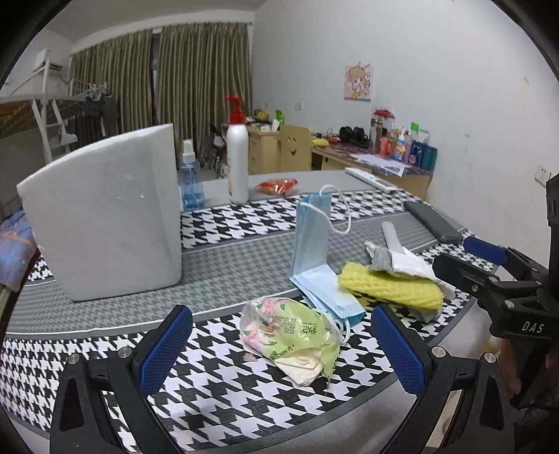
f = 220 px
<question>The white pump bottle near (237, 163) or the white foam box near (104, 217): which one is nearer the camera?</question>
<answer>Looks like the white foam box.</answer>
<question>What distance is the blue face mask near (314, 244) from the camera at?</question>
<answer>It's about 8.7 inches away.</answer>
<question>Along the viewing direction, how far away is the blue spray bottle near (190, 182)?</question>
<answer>Roughly 13.5 inches.</answer>
